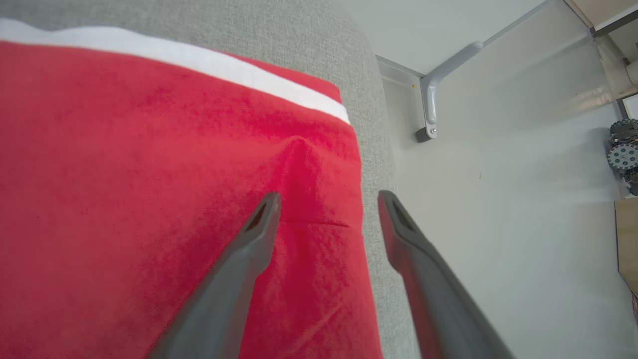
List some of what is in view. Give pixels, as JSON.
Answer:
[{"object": "floor", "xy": [498, 225]}, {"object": "bracket", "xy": [433, 85]}, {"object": "white band", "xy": [199, 55]}]

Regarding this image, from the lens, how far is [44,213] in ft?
0.28

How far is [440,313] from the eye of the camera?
6.3cm

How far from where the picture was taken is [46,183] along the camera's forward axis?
0.285 feet
